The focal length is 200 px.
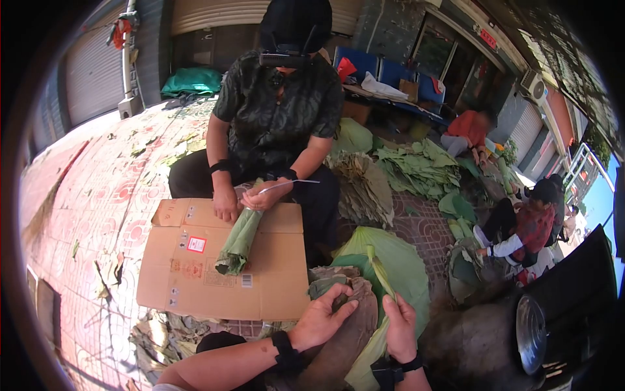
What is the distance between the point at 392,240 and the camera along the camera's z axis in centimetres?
78.7

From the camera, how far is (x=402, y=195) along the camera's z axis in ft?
4.152

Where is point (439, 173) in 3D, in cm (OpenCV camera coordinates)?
(76.2, -25.4, 116.7)

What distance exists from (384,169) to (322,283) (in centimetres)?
115.1

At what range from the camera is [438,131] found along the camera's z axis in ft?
5.618

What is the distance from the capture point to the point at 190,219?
52.6 cm

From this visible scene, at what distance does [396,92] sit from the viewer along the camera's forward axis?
142.6 cm

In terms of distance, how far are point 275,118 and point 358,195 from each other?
2.029 feet

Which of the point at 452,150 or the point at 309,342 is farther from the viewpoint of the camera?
the point at 452,150

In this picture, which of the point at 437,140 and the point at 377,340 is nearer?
the point at 377,340

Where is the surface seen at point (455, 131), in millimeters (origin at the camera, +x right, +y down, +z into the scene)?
(1122, -687, 1363)

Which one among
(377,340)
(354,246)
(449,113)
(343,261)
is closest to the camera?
(377,340)

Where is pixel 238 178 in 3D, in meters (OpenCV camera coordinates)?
(-0.306, -0.116, 0.656)

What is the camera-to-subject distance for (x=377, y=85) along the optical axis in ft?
4.921

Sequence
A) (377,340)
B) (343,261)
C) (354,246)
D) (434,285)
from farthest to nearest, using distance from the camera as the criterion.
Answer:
(434,285)
(354,246)
(343,261)
(377,340)

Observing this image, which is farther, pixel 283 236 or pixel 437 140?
pixel 437 140

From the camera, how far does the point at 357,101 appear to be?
153.6cm

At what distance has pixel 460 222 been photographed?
3.621ft

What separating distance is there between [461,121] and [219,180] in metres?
1.806

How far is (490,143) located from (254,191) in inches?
97.80

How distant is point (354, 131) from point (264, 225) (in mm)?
1155

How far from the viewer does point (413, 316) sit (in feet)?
0.885

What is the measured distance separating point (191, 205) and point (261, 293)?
1.217 feet
